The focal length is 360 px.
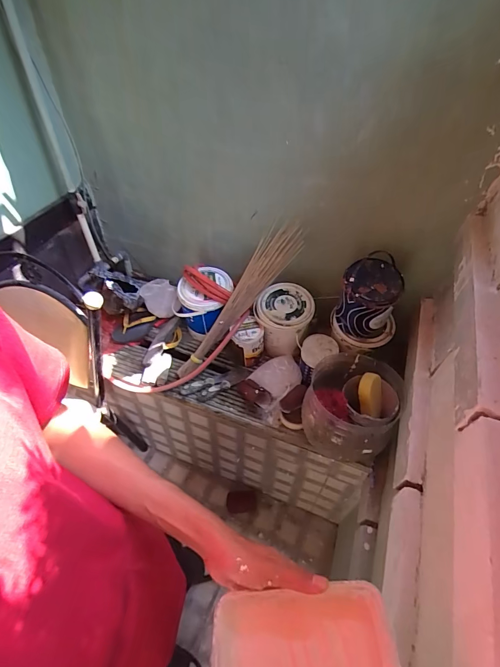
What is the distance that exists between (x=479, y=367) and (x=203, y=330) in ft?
2.69

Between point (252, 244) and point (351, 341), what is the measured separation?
427 millimetres

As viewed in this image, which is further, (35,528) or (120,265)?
(120,265)

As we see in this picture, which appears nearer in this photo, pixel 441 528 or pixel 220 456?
pixel 441 528

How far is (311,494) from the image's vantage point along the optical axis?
49.51 inches

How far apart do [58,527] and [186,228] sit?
107.6 centimetres

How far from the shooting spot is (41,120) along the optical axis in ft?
3.17

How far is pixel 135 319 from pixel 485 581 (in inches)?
45.58

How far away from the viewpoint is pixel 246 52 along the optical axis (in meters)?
0.69

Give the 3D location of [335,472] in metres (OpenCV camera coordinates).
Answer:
(0.258, 0.417, 1.070)

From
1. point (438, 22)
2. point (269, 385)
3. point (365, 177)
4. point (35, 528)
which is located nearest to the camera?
point (35, 528)

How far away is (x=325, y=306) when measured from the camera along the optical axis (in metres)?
1.26

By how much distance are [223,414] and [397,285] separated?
61.3cm

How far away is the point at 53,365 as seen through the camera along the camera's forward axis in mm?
365

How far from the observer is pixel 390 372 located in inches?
37.51

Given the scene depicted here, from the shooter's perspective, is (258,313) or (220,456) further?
(220,456)

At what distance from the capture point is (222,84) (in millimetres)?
808

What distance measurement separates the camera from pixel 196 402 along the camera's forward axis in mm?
1100

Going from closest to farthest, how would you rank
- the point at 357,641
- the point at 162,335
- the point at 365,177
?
the point at 357,641 → the point at 365,177 → the point at 162,335

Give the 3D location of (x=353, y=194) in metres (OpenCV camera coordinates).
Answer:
(0.268, -0.362, 0.923)

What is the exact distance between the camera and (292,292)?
1112 millimetres

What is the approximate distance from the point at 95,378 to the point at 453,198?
1077 millimetres

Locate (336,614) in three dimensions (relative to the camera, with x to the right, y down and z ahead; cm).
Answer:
(8.9, 28.9, 36.6)
